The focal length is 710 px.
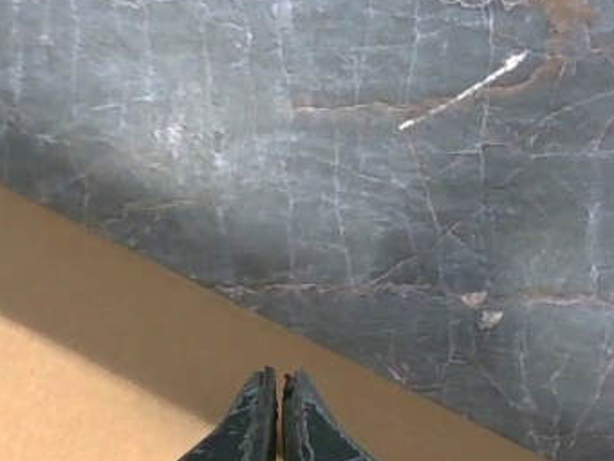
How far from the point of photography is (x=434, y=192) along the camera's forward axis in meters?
0.184

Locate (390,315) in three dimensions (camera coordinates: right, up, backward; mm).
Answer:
(23, -24, -194)

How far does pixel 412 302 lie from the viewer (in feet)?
0.631

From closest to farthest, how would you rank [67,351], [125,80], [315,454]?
[315,454] → [67,351] → [125,80]

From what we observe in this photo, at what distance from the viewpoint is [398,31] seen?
0.176 meters

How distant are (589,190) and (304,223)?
0.072 metres

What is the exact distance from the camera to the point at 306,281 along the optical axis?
0.643ft

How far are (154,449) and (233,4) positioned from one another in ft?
0.357

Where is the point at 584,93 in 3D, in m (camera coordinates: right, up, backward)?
(0.065, 0.032, -0.172)

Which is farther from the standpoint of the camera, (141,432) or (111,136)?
(111,136)

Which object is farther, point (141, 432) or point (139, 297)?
point (139, 297)

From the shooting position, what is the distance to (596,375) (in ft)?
0.619

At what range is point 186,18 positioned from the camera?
0.602 ft

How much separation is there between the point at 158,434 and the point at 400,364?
0.252ft

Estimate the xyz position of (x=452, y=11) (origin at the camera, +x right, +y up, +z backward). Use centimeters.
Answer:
(3.4, 5.1, -17.2)

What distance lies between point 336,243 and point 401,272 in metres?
0.019

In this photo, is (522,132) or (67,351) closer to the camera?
(67,351)

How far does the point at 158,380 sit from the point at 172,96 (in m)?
0.077

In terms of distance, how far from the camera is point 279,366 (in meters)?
0.181

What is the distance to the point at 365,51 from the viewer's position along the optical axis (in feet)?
0.584

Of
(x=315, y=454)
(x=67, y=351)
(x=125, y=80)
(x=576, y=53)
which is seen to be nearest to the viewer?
(x=315, y=454)

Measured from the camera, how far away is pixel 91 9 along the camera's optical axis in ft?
0.613

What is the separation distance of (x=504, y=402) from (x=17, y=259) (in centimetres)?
13.6
